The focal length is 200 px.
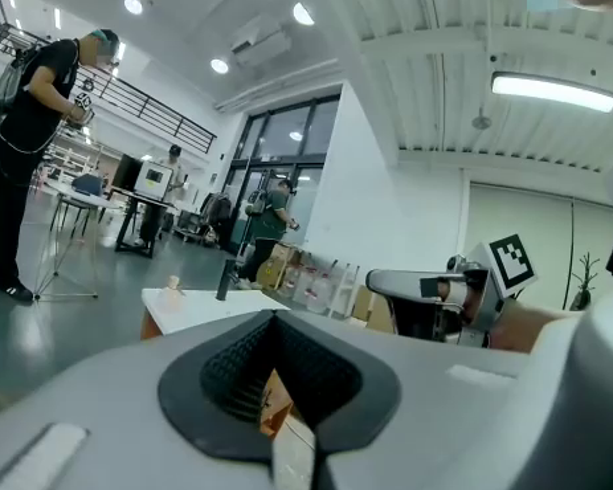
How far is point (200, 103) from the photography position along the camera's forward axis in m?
4.900

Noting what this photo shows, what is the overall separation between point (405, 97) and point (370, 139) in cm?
140.4

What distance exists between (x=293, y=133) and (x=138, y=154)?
4848mm

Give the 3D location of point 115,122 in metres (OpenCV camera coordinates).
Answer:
(-4.808, -3.055, 3.063)

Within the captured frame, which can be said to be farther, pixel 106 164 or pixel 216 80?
pixel 216 80

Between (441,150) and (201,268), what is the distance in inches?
152.15

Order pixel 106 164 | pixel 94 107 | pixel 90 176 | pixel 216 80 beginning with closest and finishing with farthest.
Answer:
pixel 90 176, pixel 94 107, pixel 106 164, pixel 216 80

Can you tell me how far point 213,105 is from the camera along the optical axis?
5.285 meters

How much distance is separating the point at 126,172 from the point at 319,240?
306.2 centimetres

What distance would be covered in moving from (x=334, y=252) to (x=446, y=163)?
2.099 m

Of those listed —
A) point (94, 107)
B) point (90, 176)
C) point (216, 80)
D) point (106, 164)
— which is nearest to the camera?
point (90, 176)

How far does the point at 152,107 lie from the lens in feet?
12.441

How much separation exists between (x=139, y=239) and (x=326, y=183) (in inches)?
128.12

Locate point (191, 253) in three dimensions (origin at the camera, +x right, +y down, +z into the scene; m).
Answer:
(-2.083, 0.205, 3.274)

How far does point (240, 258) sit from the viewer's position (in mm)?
3187

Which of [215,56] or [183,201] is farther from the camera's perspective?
[183,201]

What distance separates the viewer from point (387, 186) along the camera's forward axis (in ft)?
9.569

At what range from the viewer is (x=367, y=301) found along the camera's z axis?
2831 mm

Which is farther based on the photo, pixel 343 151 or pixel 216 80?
pixel 216 80

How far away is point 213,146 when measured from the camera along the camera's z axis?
5583mm

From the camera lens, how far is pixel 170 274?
1.918 m

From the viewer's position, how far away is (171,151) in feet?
7.392

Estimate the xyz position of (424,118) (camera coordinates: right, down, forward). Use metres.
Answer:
(1.453, -1.417, 1.965)
